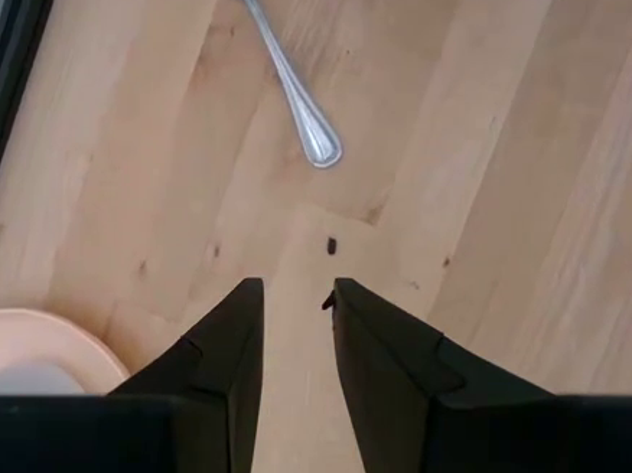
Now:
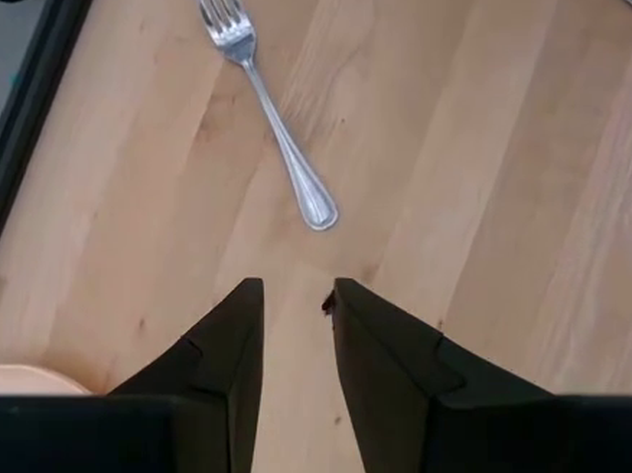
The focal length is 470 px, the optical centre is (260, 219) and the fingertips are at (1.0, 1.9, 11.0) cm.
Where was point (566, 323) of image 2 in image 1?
[577, 259]
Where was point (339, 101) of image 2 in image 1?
[345, 31]
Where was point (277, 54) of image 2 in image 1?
out of view
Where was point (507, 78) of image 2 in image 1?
[525, 1]
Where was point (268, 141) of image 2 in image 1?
[270, 75]
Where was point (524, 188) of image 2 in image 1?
[539, 119]
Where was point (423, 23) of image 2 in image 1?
out of view
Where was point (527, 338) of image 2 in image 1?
[536, 274]
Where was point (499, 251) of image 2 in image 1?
[511, 185]
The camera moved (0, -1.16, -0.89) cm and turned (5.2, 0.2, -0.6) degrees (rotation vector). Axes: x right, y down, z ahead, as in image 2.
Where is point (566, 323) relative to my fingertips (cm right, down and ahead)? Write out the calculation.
Match in image 1: (577, 259)
Lens distortion: small, but the shift is too small to rely on once the turn is undone
Depth ≈ 26.6 cm
Right of the camera ≈ 17.6 cm
Down from the camera ≈ 6.0 cm
Offset = (right, down, depth) - fingertips = (17.6, 6.0, 26.6) - (1.0, 1.9, 11.0) = (16.6, 4.1, 15.6) cm
Would closing now pinch that exact spot? no
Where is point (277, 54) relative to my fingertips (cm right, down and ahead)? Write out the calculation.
Match in image 1: out of view, so can't triangulate
Depth ≈ 30.9 cm
Right of the camera ≈ 1.1 cm
Down from the camera ≈ -11.0 cm
Offset = (right, down, depth) - fingertips = (1.1, -11.0, 30.9) - (1.0, 1.9, 11.0) = (0.1, -12.9, 19.9) cm
Would closing now pinch that exact spot? no
